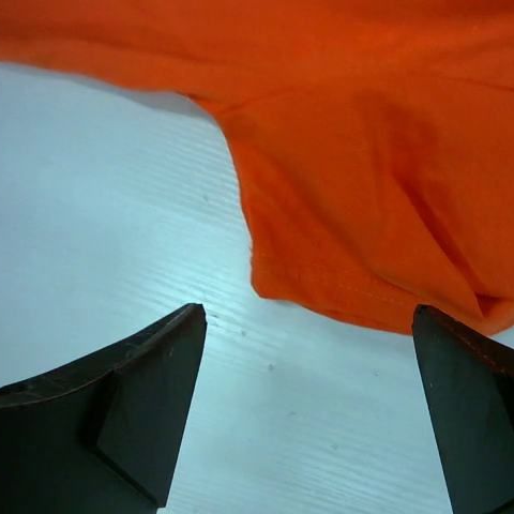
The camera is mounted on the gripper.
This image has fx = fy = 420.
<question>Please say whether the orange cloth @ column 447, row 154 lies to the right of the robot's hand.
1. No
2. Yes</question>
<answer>2.</answer>
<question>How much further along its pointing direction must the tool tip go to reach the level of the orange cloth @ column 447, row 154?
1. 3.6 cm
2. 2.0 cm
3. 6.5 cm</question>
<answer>3.</answer>
